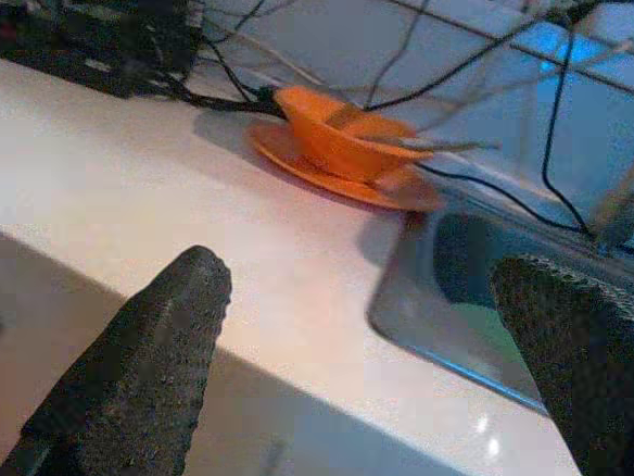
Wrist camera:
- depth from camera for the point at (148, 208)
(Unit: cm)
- 29.8 centimetres
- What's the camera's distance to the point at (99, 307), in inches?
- 8.8 inches
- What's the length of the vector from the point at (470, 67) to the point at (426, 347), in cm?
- 46.5 centimetres
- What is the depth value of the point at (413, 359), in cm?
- 24.2 centimetres
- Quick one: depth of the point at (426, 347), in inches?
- 9.9 inches
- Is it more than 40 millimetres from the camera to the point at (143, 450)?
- yes
